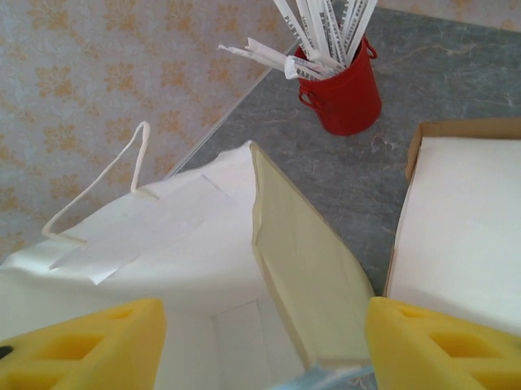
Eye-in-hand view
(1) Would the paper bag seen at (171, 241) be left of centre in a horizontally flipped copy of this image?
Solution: no
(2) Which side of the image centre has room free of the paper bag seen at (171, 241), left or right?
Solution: right
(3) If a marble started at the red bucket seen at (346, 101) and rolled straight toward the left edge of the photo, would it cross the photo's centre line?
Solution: yes
